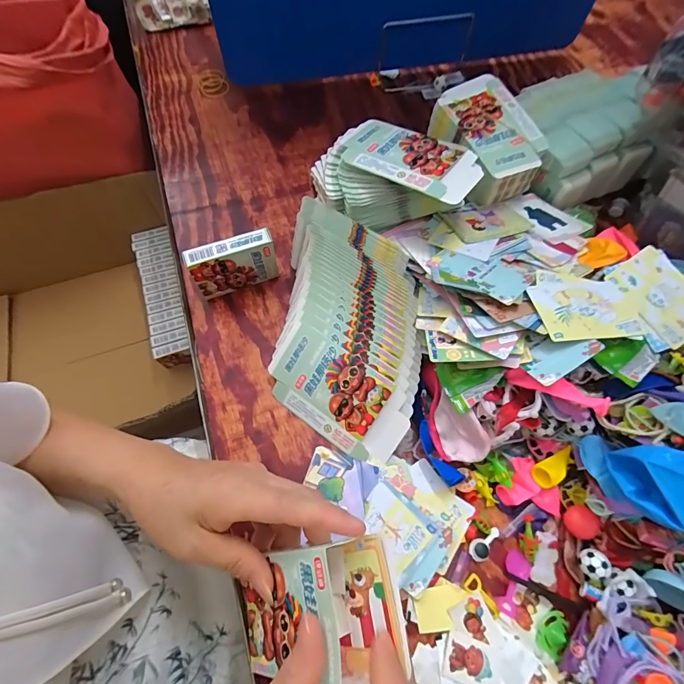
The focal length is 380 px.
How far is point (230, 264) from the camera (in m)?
0.41
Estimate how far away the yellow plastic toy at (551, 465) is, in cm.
34.2
